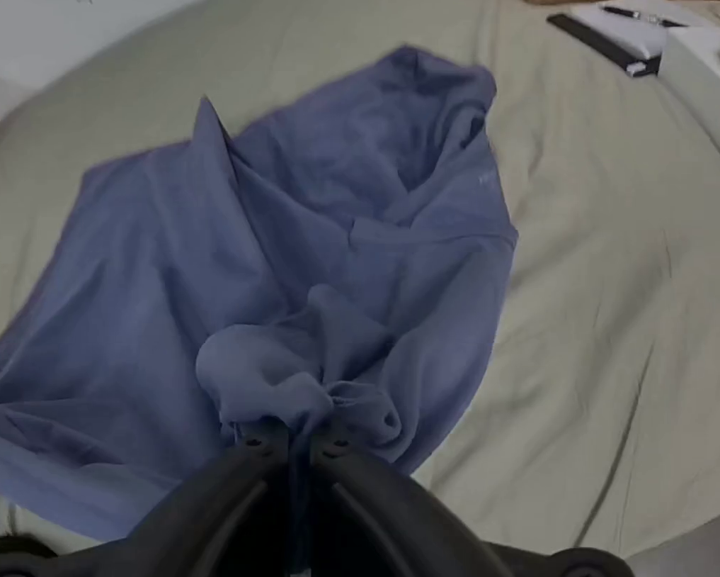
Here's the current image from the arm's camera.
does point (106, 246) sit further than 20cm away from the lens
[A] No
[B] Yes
[B]

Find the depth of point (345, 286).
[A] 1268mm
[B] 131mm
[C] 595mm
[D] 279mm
[D]

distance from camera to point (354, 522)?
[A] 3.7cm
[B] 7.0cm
[B]

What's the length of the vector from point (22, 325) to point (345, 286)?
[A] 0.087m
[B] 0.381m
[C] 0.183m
[B]

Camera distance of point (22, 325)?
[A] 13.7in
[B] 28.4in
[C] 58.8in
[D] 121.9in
[A]

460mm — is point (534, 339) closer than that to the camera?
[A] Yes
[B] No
[A]

